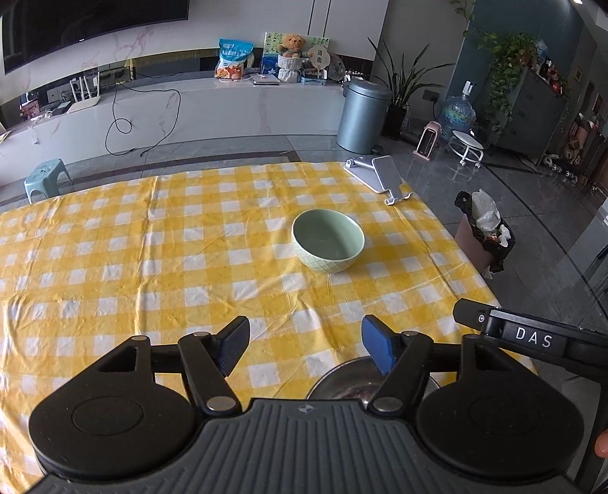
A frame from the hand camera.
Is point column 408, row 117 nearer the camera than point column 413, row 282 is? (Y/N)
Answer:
N
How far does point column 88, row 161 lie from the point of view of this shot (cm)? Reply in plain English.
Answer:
Relative to the camera, point column 88, row 161 sits at a depth of 113.8 centimeters.
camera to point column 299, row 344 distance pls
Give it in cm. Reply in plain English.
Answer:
The camera depth at point column 299, row 344 is 30.4 centimeters.
